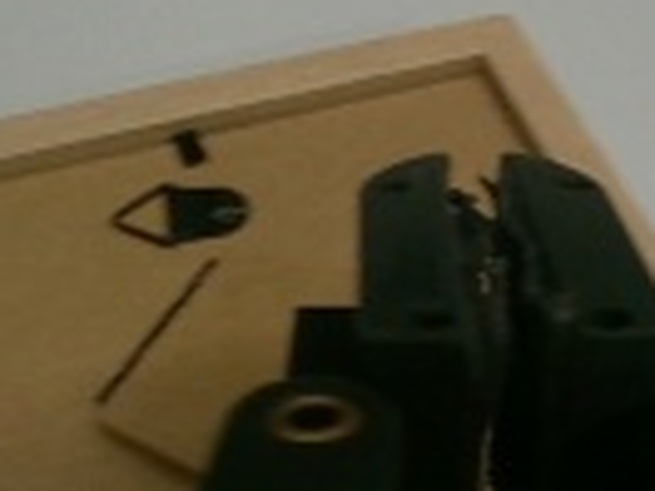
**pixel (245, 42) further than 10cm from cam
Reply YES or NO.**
YES

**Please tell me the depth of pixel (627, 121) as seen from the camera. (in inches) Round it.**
approx. 9in

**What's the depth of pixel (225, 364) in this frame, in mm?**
approx. 151mm

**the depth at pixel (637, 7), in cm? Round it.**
approx. 24cm

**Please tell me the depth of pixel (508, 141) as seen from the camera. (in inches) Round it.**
approx. 7in

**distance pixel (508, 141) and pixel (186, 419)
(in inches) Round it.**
approx. 3in

